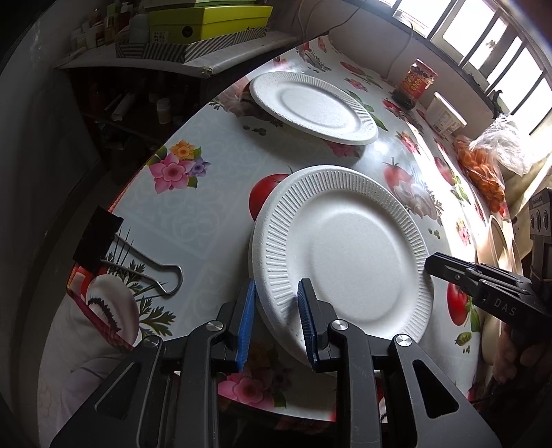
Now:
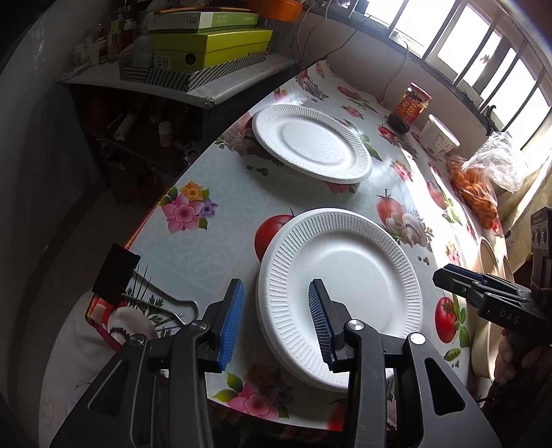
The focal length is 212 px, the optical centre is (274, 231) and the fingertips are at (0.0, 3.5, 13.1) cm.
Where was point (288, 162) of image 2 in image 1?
[288, 121]
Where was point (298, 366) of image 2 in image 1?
[298, 345]
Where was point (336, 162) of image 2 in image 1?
[339, 125]
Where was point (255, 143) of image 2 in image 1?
[253, 105]
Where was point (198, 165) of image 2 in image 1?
[190, 125]
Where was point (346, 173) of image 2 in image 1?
[350, 135]
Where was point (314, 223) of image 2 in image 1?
[316, 180]
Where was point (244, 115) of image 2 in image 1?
[241, 79]
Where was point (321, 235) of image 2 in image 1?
[324, 194]
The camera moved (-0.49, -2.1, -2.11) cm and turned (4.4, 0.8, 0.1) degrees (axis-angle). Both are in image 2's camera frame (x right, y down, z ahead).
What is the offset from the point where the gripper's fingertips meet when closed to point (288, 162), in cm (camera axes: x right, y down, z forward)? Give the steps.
Match in image 1: (288, 121)
Lens distortion: too large to triangulate
Depth by eye: about 21.9 cm
Right of the camera: about 1.5 cm
Down from the camera: about -7.3 cm
From the fingertips = (right, down, depth) - fingertips = (1.5, -7.3, 21.9) - (0.0, 3.5, 13.1) = (1.5, -10.8, 8.8) cm
Is that point where the fingertips would close? no
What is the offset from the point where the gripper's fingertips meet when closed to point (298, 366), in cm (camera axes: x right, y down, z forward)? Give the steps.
Match in image 1: (298, 345)
Lens distortion: too large to triangulate
Depth by eye: about 12.5 cm
Right of the camera: about 1.6 cm
Down from the camera: about 9.4 cm
From the fingertips = (right, down, depth) - fingertips = (1.6, 9.4, 12.5) - (0.0, 3.5, 13.1) = (1.6, 5.9, -0.6) cm
Is that point where the fingertips would close? no
